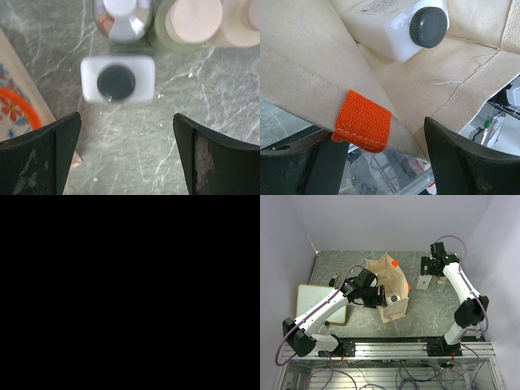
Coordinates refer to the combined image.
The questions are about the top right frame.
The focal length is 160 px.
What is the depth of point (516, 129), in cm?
83.2
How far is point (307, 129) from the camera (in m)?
0.324
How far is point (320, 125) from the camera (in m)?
0.068
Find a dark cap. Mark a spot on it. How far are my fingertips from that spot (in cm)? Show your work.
Where the fingertips would meet: at (390, 118), depth ≈ 14.9 cm
Dark cap: at (414, 24), depth ≈ 14.5 cm
Forward = object depth − fingertip depth = 14.5 − 14.9 = -0.4 cm
Right of the fingertips ≈ 2.2 cm
Down from the fingertips ≈ -8.6 cm
Straight-line distance = √(forward² + right² + down²) = √((-0.4)² + 2.2² + (-8.6)²) = 8.9 cm
